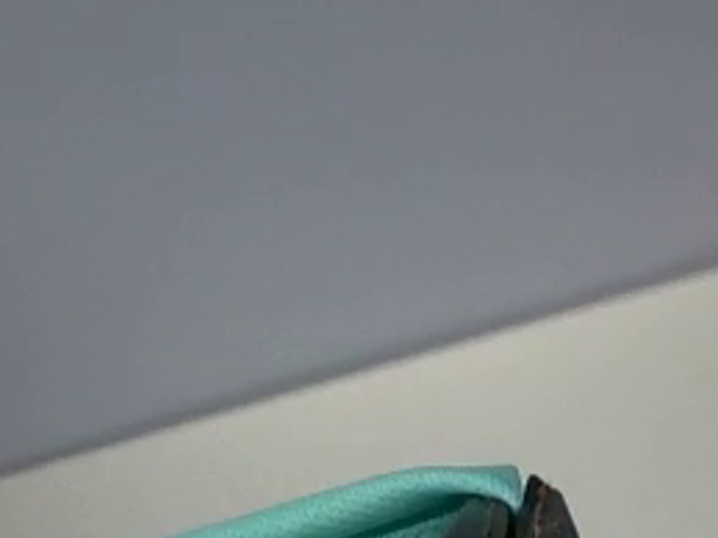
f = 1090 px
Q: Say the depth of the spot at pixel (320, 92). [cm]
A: 72.0 centimeters
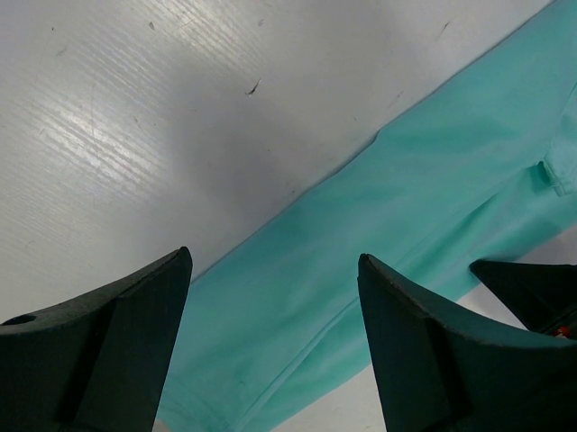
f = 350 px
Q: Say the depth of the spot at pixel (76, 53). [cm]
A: 20.2 centimeters
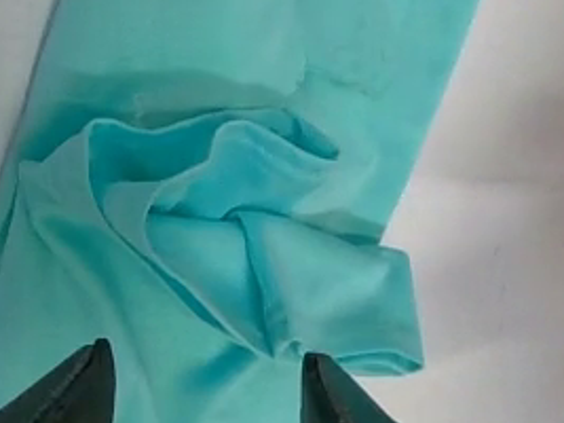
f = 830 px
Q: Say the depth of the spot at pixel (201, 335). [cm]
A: 31.7 centimeters
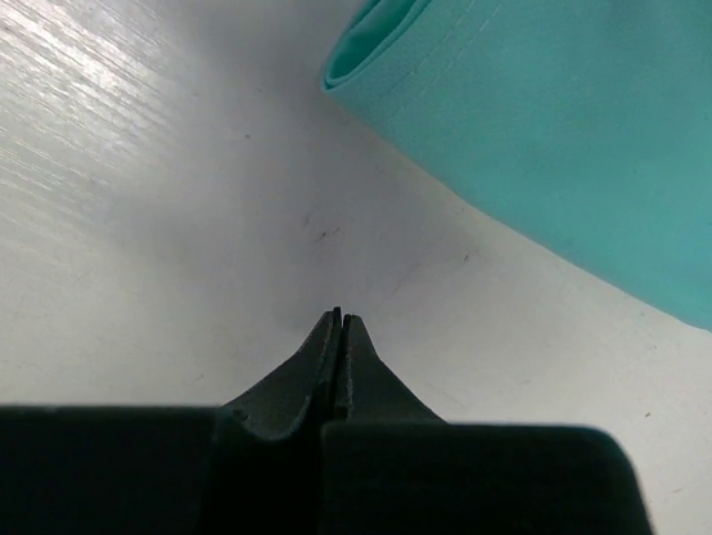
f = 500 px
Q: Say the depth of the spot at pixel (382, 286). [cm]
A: 17.2 centimeters
